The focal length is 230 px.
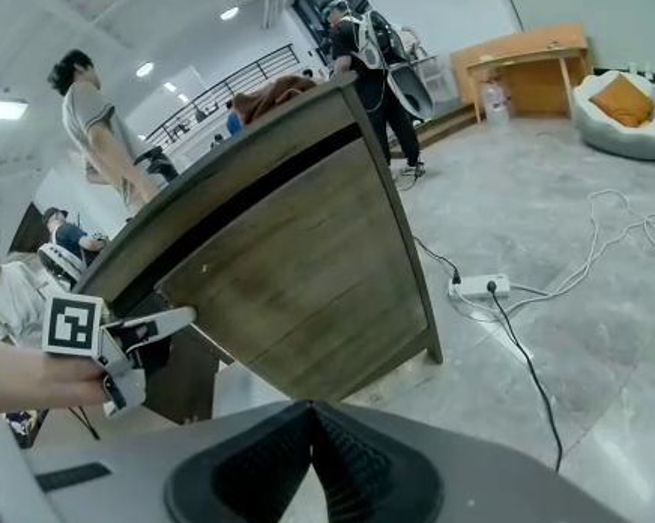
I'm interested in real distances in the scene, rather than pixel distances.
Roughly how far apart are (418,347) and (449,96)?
395.5 centimetres

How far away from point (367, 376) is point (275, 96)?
2.089 ft

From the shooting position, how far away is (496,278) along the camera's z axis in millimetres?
748

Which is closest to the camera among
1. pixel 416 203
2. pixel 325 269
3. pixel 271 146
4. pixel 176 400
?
pixel 271 146

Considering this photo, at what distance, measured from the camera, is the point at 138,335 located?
217 millimetres

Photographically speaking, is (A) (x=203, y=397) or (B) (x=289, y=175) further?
(A) (x=203, y=397)

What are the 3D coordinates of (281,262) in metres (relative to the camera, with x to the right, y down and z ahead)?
(-0.074, 0.000, 0.363)

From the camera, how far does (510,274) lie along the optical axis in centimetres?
76.5

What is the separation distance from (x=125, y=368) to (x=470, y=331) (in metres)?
0.88

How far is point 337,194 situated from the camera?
35.5 cm

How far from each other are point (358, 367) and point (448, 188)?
148.9 centimetres

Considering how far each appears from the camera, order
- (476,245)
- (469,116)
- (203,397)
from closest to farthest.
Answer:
(203,397) < (476,245) < (469,116)

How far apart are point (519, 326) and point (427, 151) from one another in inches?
92.31

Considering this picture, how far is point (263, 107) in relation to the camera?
1.025ft

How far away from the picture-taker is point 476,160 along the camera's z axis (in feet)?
5.47

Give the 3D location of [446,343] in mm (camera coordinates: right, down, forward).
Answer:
(408, 267, 689)

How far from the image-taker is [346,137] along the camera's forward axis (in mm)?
325

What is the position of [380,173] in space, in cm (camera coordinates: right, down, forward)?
(8.7, -14.4, 36.1)

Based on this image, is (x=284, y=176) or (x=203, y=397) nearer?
(x=284, y=176)

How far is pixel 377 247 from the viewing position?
413 millimetres

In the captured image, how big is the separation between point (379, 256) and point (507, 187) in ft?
4.50

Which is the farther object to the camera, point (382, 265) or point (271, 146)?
point (382, 265)

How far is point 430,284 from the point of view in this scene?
928mm
